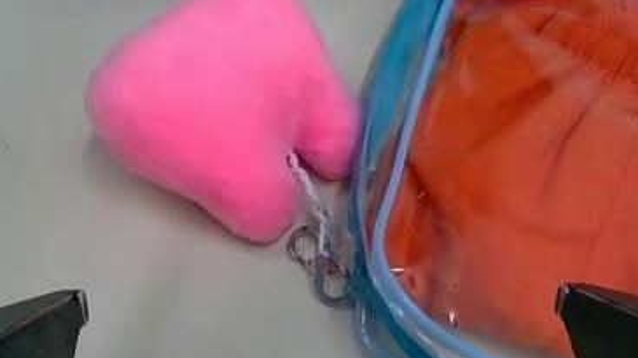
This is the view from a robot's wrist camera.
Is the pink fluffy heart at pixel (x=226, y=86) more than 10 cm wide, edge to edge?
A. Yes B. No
B

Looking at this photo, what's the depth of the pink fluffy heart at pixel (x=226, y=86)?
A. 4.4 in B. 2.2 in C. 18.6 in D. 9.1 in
D

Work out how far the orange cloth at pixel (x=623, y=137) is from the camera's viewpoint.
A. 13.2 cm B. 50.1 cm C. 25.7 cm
C

